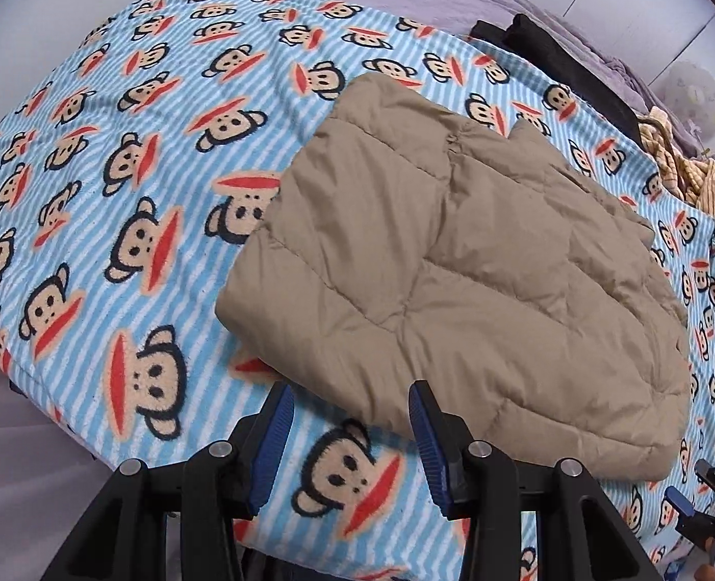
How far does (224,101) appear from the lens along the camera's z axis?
28.0cm

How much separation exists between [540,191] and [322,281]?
8.18 inches

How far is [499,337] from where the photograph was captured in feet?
0.611

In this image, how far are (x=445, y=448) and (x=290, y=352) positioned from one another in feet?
0.348

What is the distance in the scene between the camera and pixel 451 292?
0.199 meters

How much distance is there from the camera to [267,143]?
0.886 feet

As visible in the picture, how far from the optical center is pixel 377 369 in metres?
0.177

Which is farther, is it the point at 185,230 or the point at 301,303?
the point at 185,230

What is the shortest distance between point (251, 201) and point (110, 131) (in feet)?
0.728

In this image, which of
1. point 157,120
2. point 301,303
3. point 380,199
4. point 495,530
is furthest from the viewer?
point 157,120

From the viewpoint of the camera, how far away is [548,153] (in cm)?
29.7

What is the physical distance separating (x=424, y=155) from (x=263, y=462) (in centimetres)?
22.6

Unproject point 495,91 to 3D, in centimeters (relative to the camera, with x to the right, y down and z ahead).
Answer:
(21.8, -31.6, 39.0)

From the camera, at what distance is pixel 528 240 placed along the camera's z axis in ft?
0.680

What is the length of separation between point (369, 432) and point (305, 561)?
0.110m

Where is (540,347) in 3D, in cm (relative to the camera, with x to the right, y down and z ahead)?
(12.4, 3.7, 18.5)

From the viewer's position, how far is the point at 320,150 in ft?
0.632

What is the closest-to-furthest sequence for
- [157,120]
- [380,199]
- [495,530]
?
[495,530] < [380,199] < [157,120]

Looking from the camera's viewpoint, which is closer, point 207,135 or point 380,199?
point 380,199

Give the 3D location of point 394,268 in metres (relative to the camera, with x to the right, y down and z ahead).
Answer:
(0.023, -0.014, 0.196)

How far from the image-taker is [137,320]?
0.195 m

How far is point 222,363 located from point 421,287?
0.471ft
